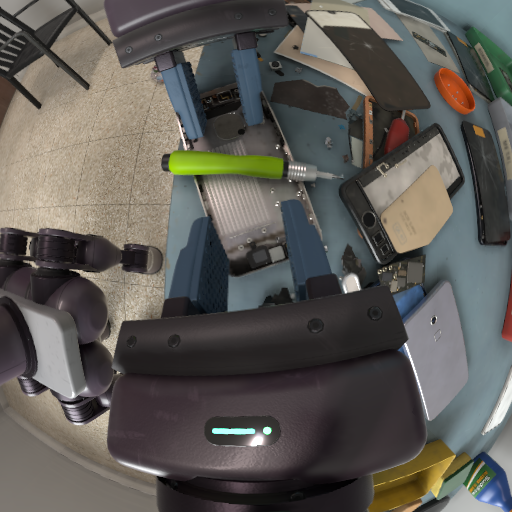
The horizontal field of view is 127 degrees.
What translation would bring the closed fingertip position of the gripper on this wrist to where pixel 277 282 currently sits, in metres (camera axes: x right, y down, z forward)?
(0.017, 0.031, 0.032)

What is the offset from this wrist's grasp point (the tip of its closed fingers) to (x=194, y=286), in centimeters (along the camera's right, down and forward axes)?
(-2.2, 2.5, -4.2)

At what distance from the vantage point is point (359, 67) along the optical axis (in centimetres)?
14.5

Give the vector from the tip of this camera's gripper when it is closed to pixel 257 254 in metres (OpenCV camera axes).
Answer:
(0.003, 0.011, 0.025)

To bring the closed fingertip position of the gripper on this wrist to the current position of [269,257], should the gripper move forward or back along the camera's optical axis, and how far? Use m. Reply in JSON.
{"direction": "forward", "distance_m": 0.025}

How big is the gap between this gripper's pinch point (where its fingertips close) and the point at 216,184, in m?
0.055

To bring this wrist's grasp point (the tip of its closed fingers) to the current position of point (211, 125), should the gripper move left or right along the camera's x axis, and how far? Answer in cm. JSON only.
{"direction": "left", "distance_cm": 3.3}

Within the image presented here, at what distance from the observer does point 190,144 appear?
0.158m

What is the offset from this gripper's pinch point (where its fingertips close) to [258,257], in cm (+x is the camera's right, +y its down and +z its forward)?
(0.4, 1.3, 2.5)

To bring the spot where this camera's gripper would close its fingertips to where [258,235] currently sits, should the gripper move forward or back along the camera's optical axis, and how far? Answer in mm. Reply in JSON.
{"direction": "forward", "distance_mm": 30}

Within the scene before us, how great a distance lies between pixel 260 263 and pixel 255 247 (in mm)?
11

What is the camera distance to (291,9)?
146mm

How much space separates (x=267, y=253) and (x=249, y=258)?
0.50 inches

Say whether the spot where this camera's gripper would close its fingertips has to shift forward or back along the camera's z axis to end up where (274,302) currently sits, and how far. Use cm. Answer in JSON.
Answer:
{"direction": "forward", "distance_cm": 2.7}

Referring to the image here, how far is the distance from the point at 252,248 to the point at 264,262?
0.013 meters

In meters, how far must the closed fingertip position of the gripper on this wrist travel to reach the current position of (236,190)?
0.046

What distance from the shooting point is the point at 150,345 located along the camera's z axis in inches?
2.61

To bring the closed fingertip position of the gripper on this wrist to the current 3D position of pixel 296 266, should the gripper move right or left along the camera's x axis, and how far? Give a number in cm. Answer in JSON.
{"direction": "right", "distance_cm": 1.7}

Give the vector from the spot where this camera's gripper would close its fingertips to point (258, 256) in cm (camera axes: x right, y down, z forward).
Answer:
(0.4, 1.3, 2.5)

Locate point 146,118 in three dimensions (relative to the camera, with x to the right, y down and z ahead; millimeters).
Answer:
(-515, -646, 869)
